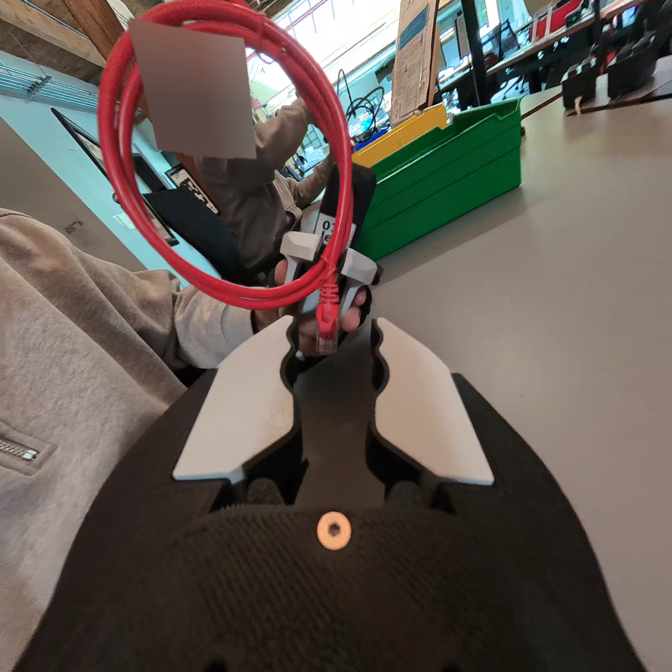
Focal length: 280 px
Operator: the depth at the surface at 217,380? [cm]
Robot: 9.0 cm
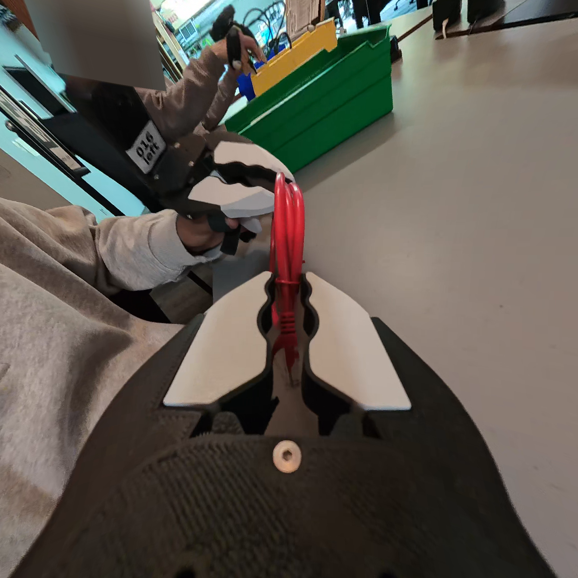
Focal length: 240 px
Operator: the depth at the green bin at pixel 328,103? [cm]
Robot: 37.0 cm
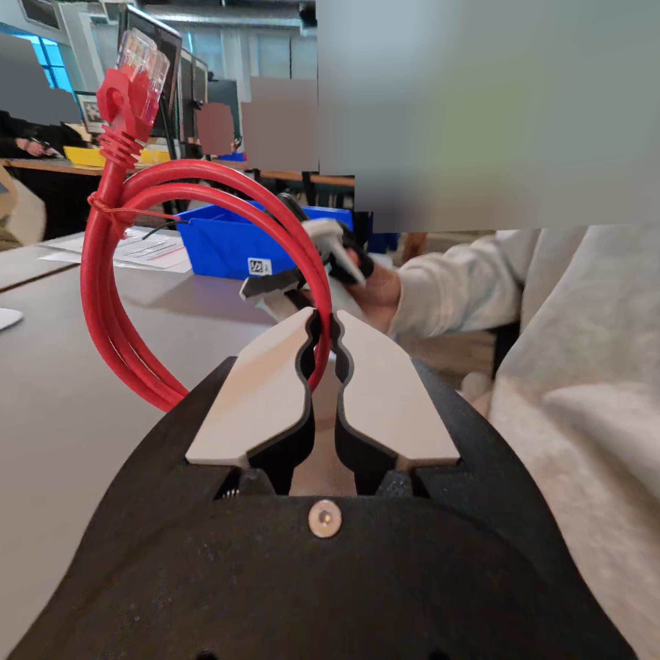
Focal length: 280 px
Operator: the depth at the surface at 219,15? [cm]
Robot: 490.0 cm
